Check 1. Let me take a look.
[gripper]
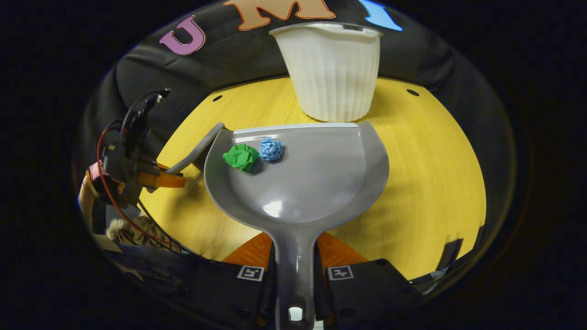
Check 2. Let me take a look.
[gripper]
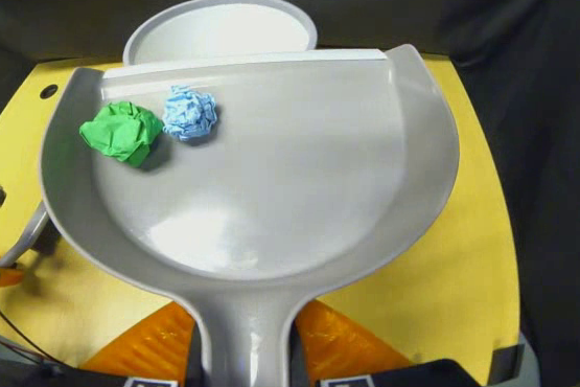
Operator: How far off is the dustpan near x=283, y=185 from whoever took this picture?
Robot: The depth is 156 mm.
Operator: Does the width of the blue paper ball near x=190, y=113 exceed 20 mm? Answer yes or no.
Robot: Yes.
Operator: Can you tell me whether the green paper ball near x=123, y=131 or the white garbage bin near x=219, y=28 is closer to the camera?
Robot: That's the green paper ball.
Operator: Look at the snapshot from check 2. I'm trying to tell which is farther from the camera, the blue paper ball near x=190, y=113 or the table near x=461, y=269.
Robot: The table is more distant.
